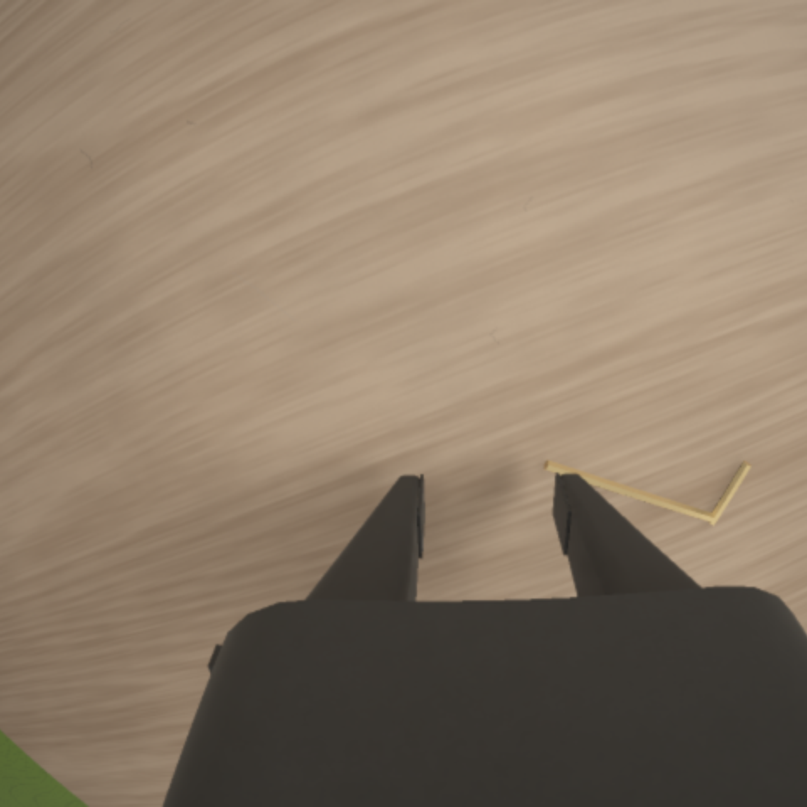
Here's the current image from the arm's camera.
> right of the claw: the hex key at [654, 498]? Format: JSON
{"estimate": true}
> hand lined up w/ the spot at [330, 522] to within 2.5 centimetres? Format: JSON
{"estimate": false}
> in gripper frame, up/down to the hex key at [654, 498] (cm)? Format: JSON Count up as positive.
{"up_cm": -1.5}
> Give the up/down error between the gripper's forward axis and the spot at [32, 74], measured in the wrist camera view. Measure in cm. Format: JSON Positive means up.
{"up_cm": 11.8}
